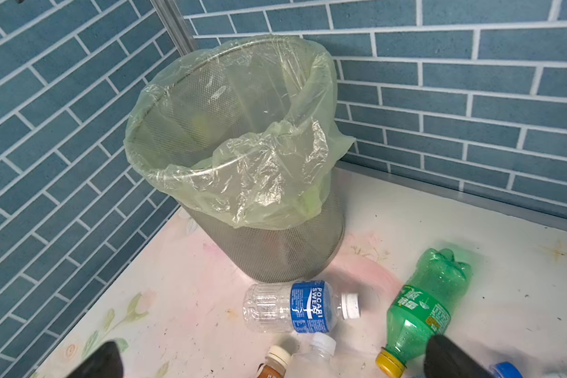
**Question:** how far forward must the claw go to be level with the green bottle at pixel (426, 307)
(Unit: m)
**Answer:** 0.19

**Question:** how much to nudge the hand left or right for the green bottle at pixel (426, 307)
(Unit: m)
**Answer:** right 0.19

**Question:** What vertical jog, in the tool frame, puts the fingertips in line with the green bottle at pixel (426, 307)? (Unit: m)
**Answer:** down 0.20

